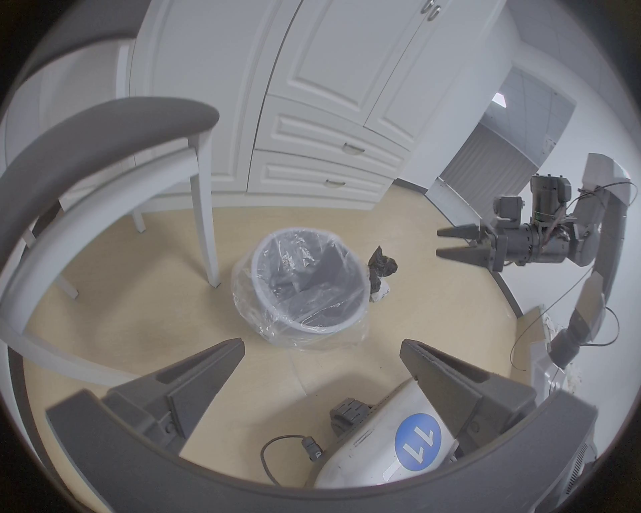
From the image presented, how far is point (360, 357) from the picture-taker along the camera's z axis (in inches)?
19.01

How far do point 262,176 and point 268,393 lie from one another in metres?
0.708

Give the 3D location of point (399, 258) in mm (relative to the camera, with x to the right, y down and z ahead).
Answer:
(439, 3, 907)

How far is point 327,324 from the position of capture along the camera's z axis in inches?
10.78

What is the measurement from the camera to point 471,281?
1153mm

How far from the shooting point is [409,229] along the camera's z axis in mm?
1202

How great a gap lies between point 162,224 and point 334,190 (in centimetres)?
76.6

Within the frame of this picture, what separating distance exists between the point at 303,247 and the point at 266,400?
14.82 inches

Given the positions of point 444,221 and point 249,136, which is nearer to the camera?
point 249,136

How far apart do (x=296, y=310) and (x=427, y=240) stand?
1.313 metres

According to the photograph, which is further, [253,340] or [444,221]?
[444,221]

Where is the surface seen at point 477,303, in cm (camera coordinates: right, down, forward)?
(116.2, 34.1, 98.2)

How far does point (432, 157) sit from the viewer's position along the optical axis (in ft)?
5.489

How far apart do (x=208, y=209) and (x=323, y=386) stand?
495 mm

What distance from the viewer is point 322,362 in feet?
1.441

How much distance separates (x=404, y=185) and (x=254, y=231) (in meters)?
2.026

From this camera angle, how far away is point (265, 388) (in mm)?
346

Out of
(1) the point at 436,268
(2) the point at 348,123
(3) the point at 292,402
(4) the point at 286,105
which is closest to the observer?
(3) the point at 292,402

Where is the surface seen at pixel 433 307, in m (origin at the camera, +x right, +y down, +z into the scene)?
(0.570, 0.253, 0.758)

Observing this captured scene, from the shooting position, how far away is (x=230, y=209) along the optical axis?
0.666 meters

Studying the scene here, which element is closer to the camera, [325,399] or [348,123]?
[325,399]

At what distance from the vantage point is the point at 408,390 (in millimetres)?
244

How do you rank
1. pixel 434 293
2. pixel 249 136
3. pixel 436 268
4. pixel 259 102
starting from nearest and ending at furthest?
pixel 259 102 < pixel 249 136 < pixel 434 293 < pixel 436 268
